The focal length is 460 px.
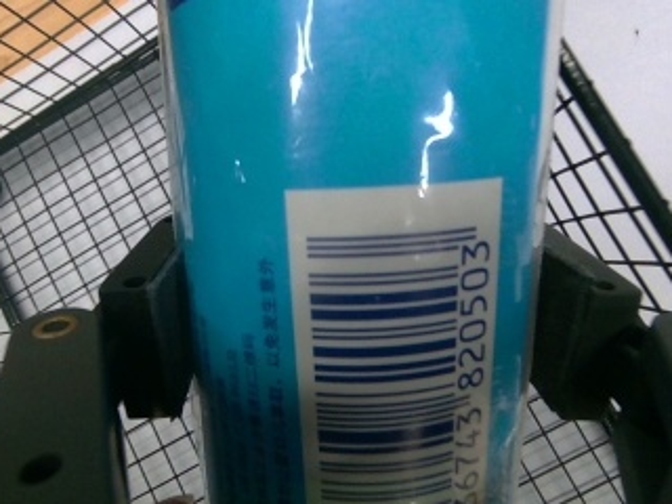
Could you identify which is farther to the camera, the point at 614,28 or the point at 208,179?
the point at 614,28

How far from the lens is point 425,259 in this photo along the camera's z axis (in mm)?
62

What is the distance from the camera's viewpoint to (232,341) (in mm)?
68

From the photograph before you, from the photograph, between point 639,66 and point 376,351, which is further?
point 639,66

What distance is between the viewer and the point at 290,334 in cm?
6.4

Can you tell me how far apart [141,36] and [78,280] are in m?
0.112

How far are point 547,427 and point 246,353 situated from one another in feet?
0.511

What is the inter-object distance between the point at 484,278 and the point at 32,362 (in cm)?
6.5

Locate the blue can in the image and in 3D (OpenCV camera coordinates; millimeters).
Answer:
[358, 166], at (3, -11, 59)

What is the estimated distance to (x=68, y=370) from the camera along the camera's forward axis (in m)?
0.061

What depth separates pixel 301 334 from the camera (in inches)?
2.49

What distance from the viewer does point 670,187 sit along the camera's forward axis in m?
0.182

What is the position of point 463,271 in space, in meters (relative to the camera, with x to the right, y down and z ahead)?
(0.017, 0.003, 0.063)

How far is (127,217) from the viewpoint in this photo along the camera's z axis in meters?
0.203

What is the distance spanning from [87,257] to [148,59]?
0.307 ft

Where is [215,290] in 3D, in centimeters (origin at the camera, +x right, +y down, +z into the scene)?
(-1.8, 0.6, 6.8)

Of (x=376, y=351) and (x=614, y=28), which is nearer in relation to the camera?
(x=376, y=351)

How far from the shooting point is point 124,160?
0.669ft

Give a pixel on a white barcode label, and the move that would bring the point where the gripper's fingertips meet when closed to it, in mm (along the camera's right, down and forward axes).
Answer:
(393, 347), offset (2, 11, -49)
